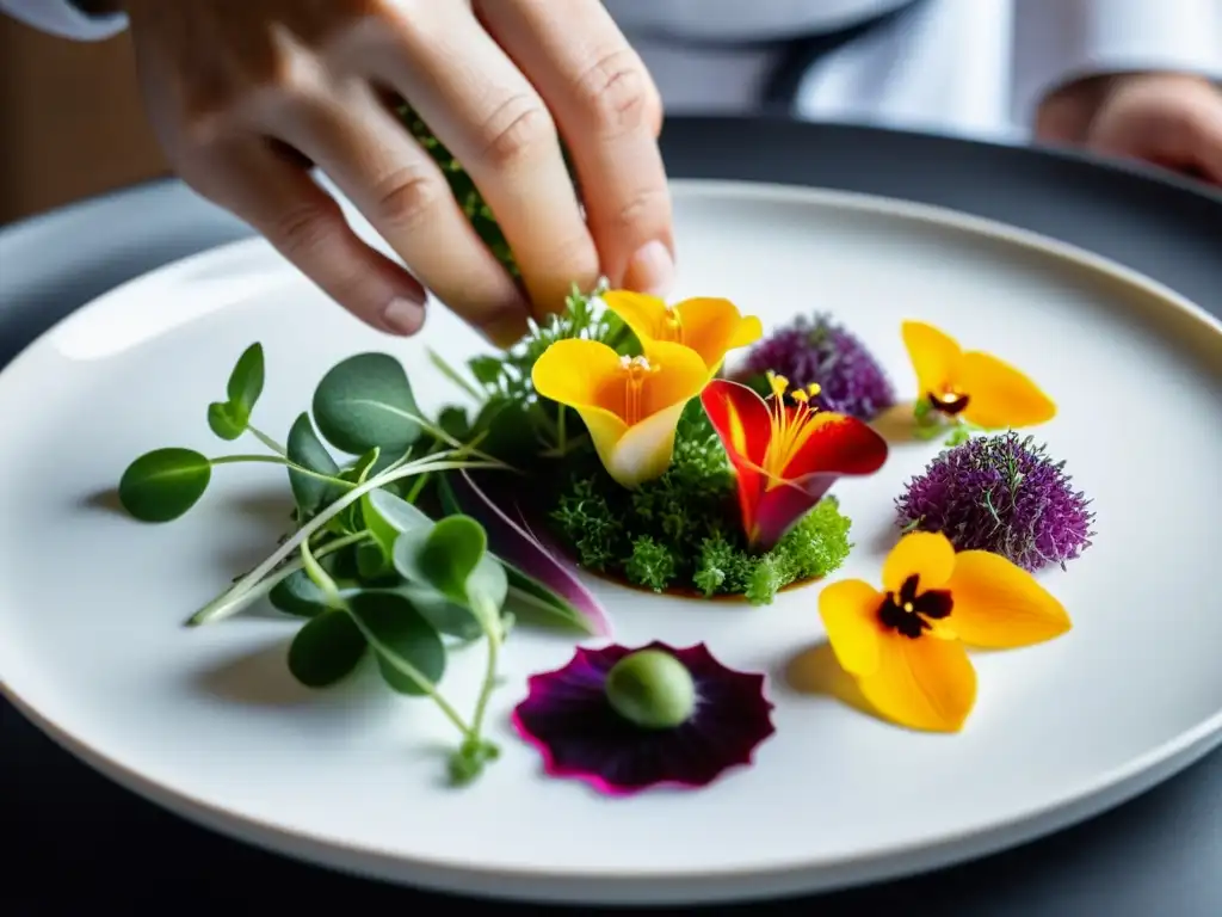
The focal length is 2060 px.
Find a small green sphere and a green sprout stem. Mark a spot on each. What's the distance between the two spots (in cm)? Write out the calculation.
Small green sphere: at (652, 690), depth ≈ 42.7 cm
Green sprout stem: at (319, 521), depth ≈ 47.7 cm
Gap across the image ≈ 8.3 cm
Depth gap = 47.7 - 42.7 = 5.0 cm
Total distance = √(gap across the image² + depth gap²) = √(8.3² + 5.0²) = 9.7 cm
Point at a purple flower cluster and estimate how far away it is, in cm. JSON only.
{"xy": [1001, 503], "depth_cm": 48.8}
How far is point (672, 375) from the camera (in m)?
0.484
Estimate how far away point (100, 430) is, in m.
0.553
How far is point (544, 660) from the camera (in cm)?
45.4
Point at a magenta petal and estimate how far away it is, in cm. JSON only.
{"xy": [635, 749], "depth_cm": 42.4}
